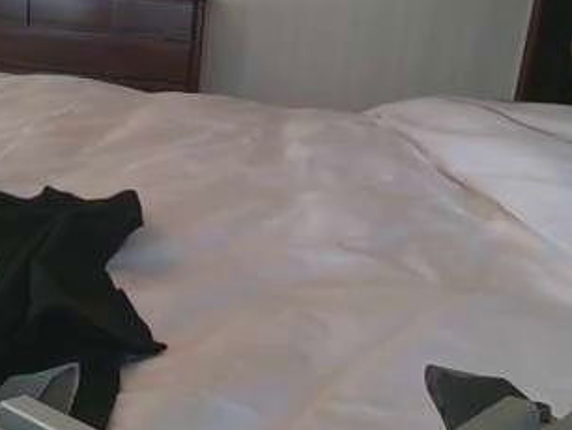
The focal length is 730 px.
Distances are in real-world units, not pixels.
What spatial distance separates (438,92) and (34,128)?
2.97m

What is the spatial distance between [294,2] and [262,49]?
10.65 inches

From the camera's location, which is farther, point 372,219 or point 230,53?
point 230,53

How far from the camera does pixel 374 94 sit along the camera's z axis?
3.72 m

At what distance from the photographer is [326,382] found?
464mm

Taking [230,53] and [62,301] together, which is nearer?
[62,301]

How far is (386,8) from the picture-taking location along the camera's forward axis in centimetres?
361.9

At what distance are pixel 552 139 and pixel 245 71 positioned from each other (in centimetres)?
275.3

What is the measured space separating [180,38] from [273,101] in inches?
28.28

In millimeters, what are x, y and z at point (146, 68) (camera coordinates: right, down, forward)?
(-607, -638, 3139)

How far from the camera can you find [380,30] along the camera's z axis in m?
3.65

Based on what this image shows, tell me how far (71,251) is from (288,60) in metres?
3.21

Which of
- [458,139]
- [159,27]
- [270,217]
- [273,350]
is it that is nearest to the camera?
[273,350]

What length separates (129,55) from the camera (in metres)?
3.12

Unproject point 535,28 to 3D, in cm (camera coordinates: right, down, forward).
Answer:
(117.4, -88.3, 357.4)

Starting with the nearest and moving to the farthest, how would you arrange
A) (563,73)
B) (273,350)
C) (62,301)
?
(62,301)
(273,350)
(563,73)

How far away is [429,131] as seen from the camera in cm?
127.5

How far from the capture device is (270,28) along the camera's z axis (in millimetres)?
3607

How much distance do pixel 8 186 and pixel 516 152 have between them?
0.64 meters

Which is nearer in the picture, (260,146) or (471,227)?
(471,227)

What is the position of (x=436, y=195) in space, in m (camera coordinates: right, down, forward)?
(0.191, -0.025, 0.960)

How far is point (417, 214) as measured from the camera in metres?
0.85

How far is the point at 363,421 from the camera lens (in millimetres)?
425
